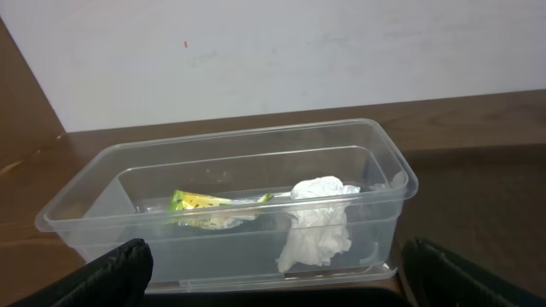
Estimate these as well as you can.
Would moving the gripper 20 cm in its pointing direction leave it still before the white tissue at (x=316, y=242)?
Nope
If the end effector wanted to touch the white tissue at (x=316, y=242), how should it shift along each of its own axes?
Right 3.6 cm; down 10.4 cm; forward 11.3 cm
